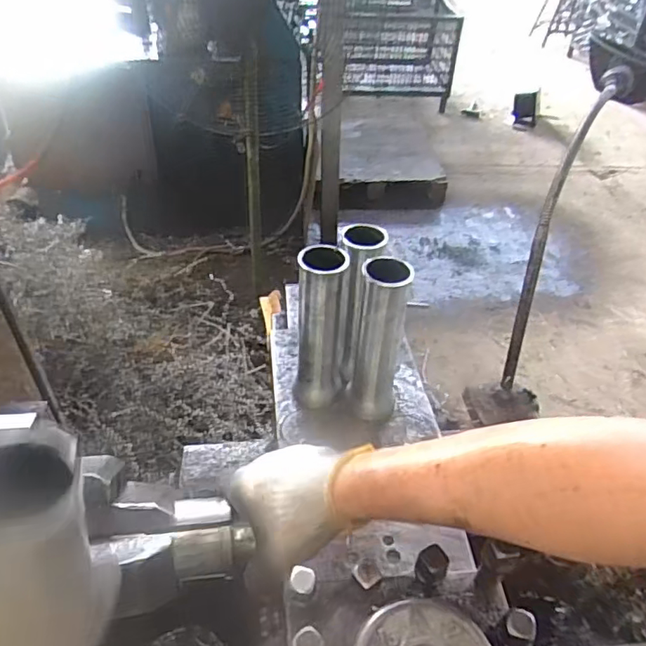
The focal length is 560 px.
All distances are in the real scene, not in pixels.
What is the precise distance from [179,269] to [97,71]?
0.803 meters

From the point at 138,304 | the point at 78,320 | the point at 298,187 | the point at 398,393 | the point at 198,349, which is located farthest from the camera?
the point at 298,187

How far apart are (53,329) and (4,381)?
0.604 metres

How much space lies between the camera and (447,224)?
8.352 feet

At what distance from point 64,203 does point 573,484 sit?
8.282 feet

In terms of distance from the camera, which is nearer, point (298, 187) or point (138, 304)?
point (138, 304)

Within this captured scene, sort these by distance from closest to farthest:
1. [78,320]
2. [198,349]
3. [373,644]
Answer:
1. [373,644]
2. [78,320]
3. [198,349]

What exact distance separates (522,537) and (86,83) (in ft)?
7.739

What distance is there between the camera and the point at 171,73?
6.646 feet

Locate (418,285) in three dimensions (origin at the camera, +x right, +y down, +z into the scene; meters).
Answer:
(0.397, -0.156, 2.305)

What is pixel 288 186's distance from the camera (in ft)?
7.345

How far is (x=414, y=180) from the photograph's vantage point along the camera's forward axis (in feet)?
8.511

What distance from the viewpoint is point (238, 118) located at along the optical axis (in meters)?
1.694

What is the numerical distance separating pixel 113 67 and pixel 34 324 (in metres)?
1.205

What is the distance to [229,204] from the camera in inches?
90.44

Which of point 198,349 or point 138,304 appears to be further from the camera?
point 138,304

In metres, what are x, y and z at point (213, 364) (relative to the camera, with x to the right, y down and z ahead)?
(-0.331, 0.125, 1.688)

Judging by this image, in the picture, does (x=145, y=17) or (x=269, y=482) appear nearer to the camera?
(x=269, y=482)

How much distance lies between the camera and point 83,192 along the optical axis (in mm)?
2373

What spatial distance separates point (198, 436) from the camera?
5.129 ft

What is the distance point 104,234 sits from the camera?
2413 millimetres

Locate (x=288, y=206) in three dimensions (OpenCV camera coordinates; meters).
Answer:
(-0.139, -0.479, 2.280)

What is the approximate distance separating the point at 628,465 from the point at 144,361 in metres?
1.545
